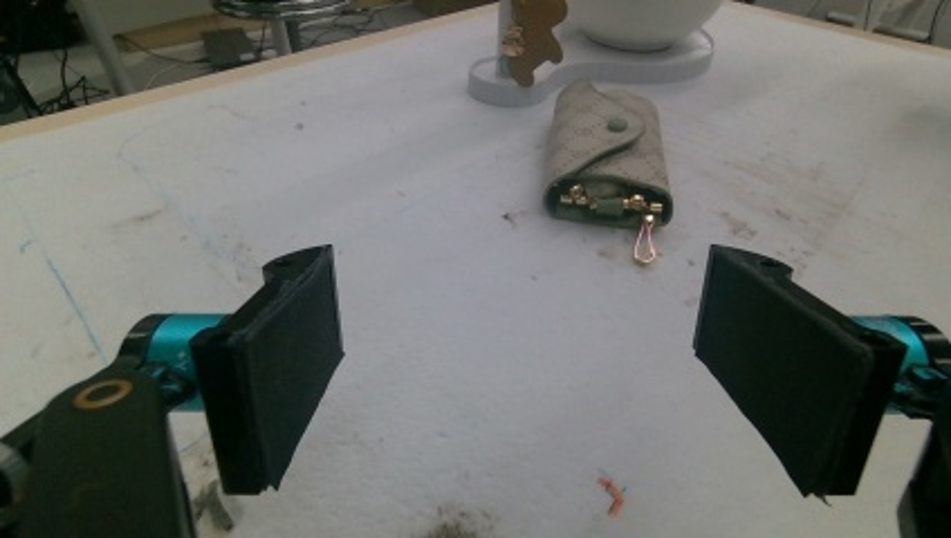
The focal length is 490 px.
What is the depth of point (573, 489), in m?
0.147
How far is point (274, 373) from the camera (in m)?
0.075
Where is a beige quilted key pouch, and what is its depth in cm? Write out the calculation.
Pixel: (606, 173)
Edges: (547, 158), (666, 182)
Span in the image = sqrt((666 - 547)^2 + (182 - 158)^2) = 121 px
Real span: about 5.9 cm
Distance = focal length * real span / span in the image = 490 * 5.9 / 121 = 23.9 cm
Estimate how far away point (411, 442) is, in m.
0.156
